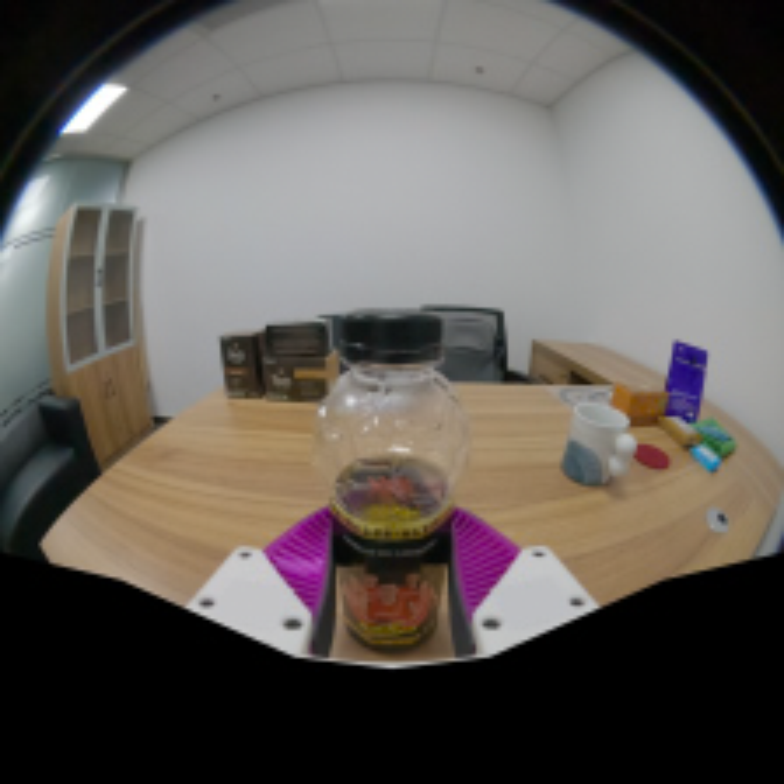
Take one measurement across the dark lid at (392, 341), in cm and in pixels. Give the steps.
Actual size ~ 1.6 cm
Edge pixels: (391, 361), (394, 312)
Apparent size = sqrt((394 - 391)**2 + (361 - 312)**2) = 49 px
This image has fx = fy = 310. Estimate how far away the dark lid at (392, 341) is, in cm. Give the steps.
Distance from the camera = focal length * actual size / apparent size = 310 * 1.6 / 49 = 10.1 cm
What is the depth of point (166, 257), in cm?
160.8
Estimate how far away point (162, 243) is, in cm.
156.8
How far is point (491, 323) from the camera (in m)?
1.432
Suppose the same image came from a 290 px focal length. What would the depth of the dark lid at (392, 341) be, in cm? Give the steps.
Distance from the camera = focal length * actual size / apparent size = 290 * 1.6 / 49 = 9.5 cm
